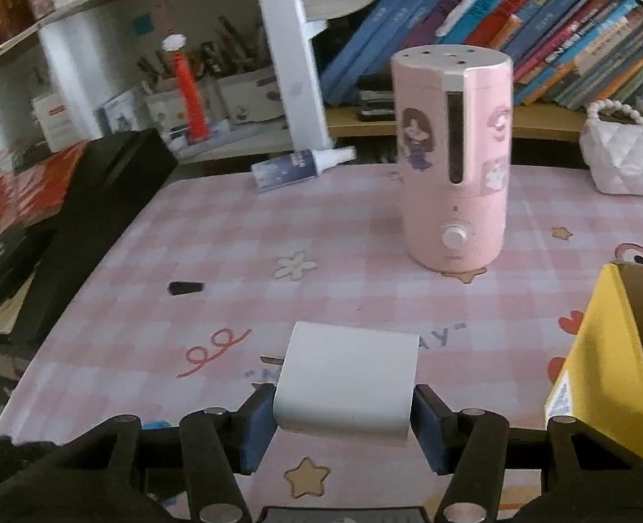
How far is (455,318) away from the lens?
0.925 ft

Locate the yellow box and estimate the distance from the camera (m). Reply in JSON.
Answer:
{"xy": [613, 365], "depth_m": 0.122}

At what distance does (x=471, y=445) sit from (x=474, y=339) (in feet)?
0.674

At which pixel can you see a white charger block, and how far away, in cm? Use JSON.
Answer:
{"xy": [349, 384], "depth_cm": 12.1}

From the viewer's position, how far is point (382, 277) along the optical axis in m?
0.327

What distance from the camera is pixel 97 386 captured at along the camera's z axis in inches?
11.37

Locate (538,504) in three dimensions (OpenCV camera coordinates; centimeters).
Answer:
(3.5, 3.9, 5.1)

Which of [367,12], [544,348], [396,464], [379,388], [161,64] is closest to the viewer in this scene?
[379,388]

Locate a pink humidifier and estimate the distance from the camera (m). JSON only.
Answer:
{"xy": [454, 159], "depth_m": 0.251}

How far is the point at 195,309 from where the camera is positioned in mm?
338

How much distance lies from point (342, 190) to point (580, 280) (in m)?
0.257

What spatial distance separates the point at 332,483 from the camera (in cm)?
20.7

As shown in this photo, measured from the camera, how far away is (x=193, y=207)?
1.562 feet

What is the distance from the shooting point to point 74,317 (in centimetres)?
36.3

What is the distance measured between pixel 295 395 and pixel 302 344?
1.8cm

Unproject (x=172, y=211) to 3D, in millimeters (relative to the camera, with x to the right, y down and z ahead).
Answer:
(-180, -63, 480)

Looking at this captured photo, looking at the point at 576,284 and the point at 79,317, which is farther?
the point at 79,317

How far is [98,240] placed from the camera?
0.434 meters

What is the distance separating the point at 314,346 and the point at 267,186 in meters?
0.354

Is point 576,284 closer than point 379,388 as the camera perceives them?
No
